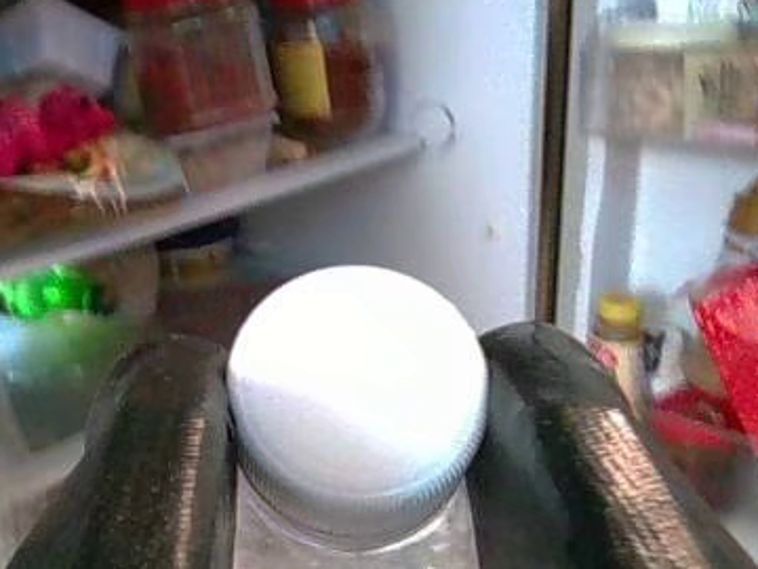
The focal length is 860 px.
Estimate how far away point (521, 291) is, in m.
0.72
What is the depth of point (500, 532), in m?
0.09
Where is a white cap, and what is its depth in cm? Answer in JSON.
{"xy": [354, 374], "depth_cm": 9.0}
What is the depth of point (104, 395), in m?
0.09
